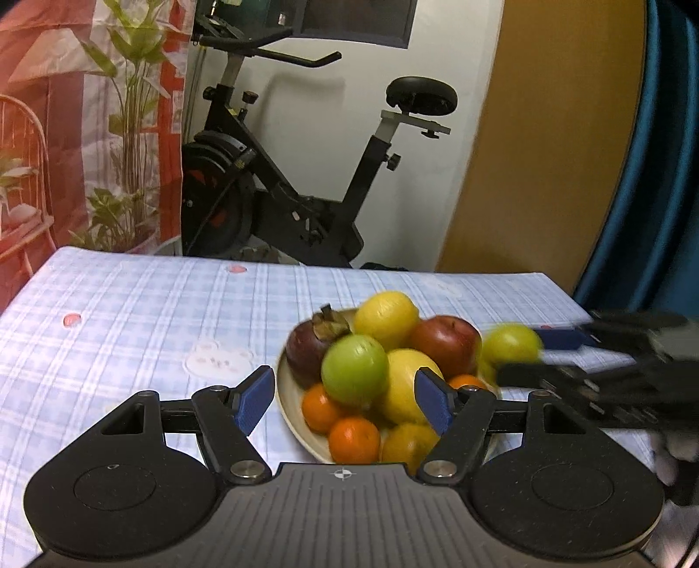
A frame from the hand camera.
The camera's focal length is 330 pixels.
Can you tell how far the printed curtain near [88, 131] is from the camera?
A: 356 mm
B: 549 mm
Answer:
B
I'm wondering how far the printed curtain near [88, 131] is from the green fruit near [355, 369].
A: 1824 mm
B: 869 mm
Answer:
B
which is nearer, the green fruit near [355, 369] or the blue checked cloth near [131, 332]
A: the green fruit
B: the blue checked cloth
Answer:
A
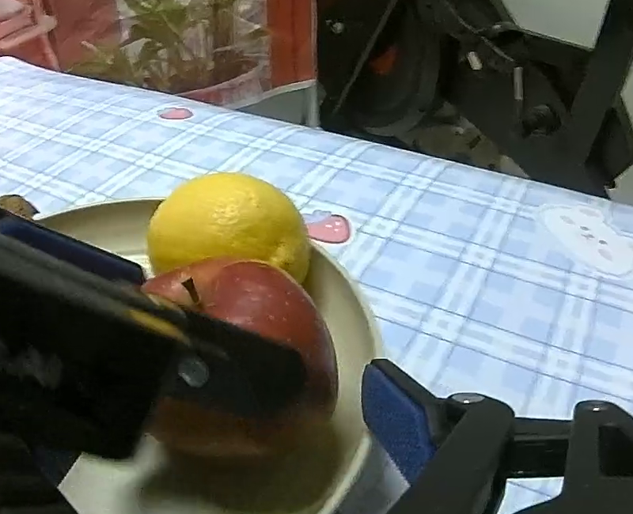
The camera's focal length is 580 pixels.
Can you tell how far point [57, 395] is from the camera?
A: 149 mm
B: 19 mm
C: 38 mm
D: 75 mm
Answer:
D
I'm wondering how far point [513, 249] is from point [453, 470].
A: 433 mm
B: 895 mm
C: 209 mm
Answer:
C
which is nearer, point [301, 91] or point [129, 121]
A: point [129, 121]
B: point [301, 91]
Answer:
A
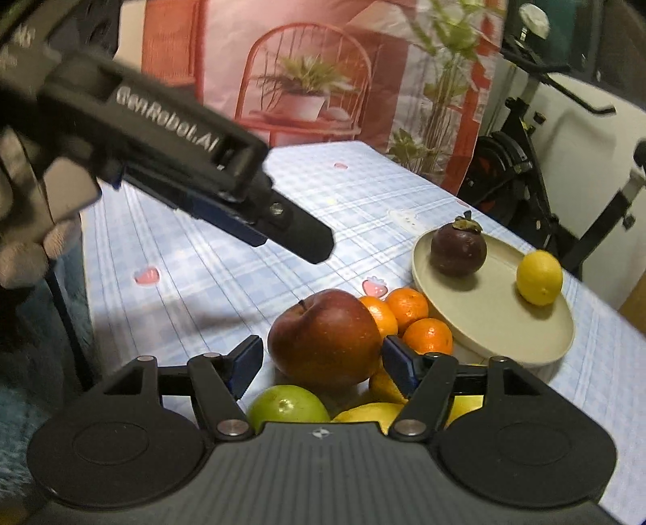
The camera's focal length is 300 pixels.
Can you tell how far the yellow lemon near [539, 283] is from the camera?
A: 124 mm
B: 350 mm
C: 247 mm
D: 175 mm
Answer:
C
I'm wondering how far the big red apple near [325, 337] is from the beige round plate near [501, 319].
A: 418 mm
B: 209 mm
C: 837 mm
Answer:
B
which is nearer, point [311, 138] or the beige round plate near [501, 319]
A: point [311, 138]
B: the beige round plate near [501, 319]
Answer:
B
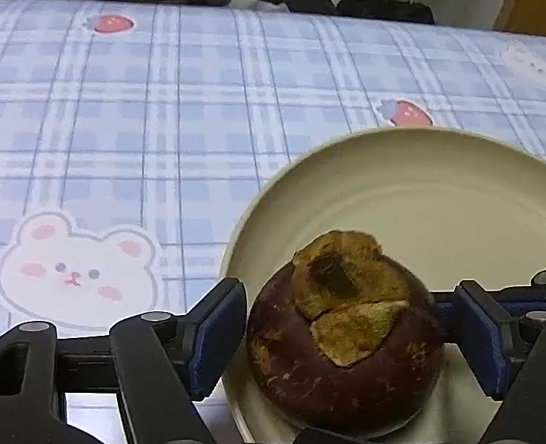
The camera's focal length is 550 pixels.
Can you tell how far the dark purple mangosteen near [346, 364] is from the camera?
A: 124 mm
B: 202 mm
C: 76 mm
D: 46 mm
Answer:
A
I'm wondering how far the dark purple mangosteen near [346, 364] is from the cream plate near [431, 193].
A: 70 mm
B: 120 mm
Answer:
B
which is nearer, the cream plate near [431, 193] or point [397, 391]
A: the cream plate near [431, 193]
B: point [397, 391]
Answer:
B
